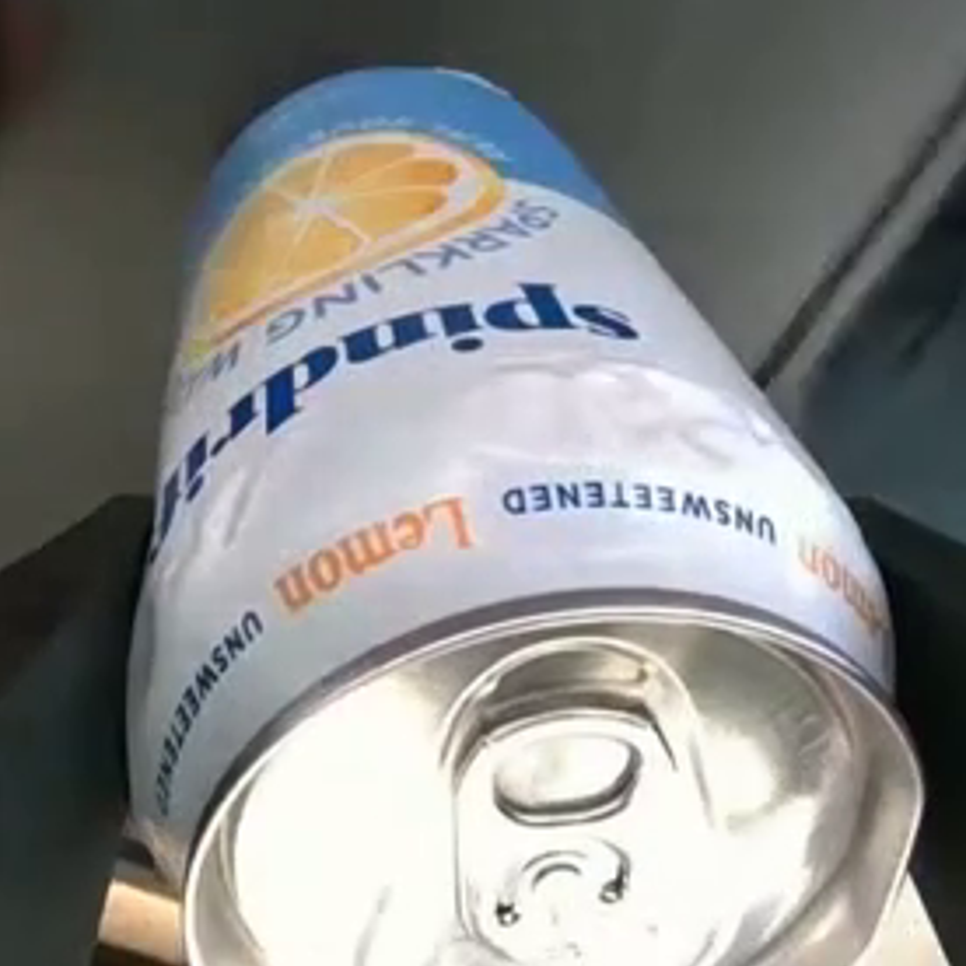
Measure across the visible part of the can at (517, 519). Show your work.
Actual span ≈ 5.5 cm
Edges: (155, 519), (848, 519)
Apparent span = 848 - 155 = 693 px
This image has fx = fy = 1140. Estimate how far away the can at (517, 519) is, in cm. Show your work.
Distance from the camera = focal length * actual span / apparent span = 1140 * 5.5 / 693 = 9.0 cm
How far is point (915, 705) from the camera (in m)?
0.083
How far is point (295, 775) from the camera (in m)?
0.080
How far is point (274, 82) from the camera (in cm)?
21.0
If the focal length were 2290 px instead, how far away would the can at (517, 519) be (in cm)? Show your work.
Distance from the camera = focal length * actual span / apparent span = 2290 * 5.5 / 693 = 18.2 cm
